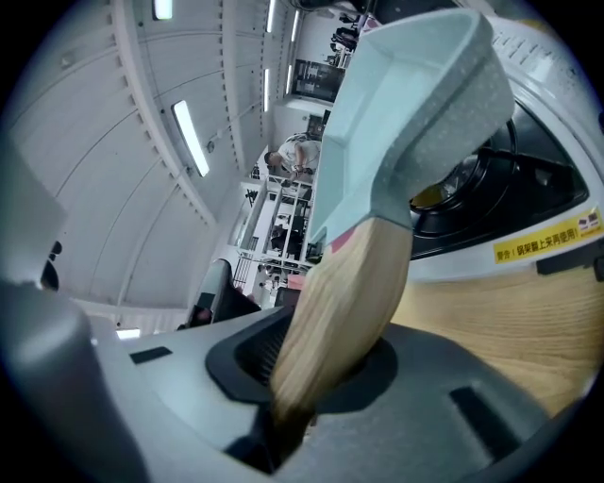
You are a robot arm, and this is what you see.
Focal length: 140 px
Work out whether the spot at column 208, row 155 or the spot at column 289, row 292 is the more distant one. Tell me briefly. The spot at column 208, row 155, it's more distant.
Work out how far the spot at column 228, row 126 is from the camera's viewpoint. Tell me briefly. It's 261 cm away.
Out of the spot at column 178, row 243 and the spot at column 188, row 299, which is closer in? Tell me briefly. the spot at column 178, row 243
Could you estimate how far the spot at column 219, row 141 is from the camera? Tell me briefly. The depth is 249 cm.
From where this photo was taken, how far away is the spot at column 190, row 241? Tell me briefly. Somewhere near 245 cm.
